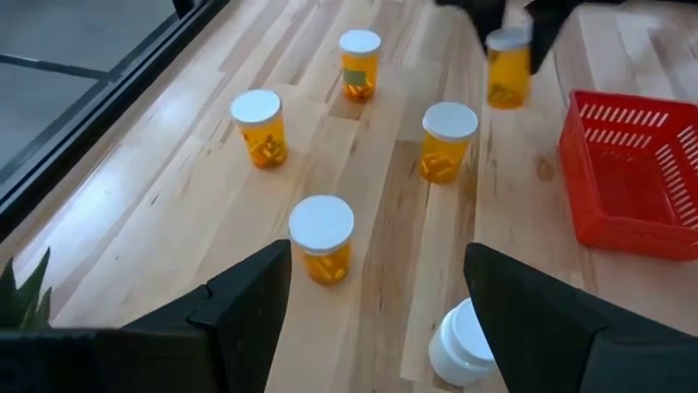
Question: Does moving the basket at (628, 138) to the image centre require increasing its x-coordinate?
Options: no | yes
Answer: no

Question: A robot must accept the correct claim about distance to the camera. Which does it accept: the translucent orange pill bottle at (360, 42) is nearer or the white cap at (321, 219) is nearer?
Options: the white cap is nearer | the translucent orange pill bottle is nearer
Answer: the white cap is nearer

